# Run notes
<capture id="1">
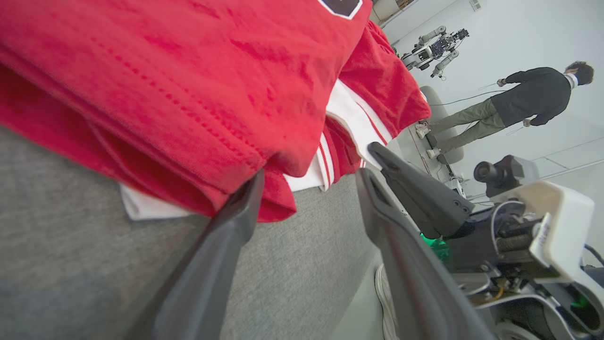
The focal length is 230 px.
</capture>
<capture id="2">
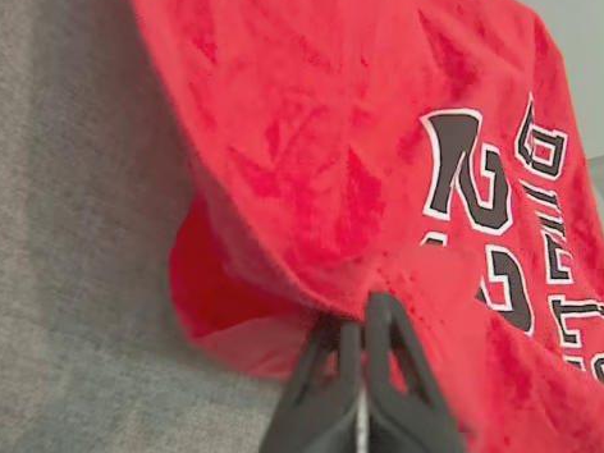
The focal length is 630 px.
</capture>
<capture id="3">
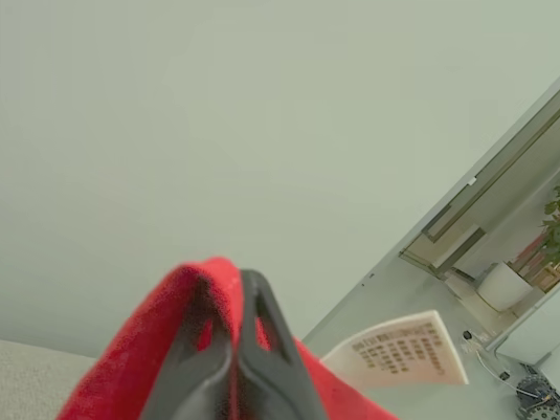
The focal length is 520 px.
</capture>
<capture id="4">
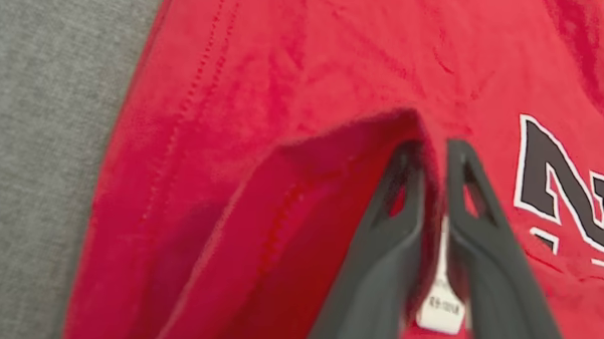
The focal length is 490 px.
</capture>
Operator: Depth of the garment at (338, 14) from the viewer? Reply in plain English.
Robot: It's roughly 0.158 m from the lens.
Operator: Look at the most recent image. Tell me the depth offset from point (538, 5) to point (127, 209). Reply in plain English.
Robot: -0.106 m.
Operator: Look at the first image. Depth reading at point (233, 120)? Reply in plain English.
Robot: Looks like 0.071 m.
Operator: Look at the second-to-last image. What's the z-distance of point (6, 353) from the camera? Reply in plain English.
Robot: The camera is 0.403 m from point (6, 353).
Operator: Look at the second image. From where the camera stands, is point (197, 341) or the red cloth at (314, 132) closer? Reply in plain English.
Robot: It looks like point (197, 341) is nearer.
